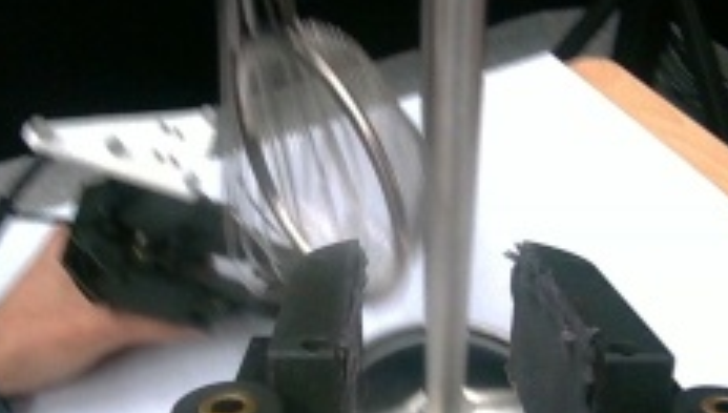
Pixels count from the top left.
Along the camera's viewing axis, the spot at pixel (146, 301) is 13.2 in out.
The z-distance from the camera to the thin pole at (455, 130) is 8.2 in.
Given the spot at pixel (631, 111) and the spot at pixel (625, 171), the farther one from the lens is the spot at pixel (631, 111).
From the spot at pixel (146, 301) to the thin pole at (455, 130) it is 7.8 in.
